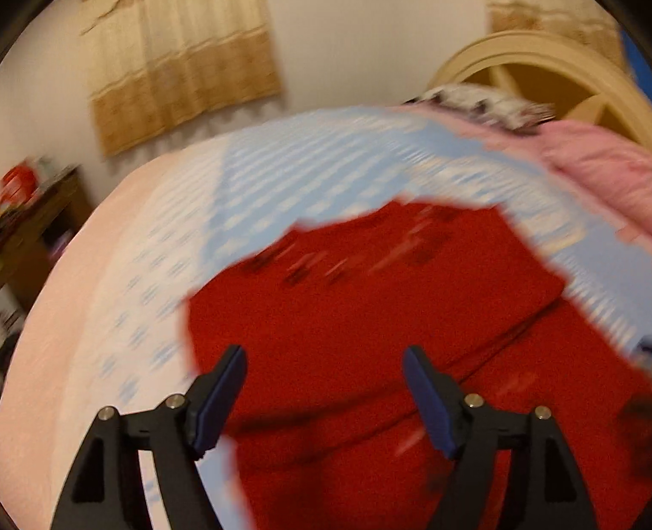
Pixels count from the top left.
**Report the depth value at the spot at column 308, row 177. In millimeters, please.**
Around 491 mm

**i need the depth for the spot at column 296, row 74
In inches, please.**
Around 63 in

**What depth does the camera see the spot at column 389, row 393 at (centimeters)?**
Around 17 cm

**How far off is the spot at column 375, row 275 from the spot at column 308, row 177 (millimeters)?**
Around 296 mm

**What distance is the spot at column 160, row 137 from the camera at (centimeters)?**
Around 156 cm

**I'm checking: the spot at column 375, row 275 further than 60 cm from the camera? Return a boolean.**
False

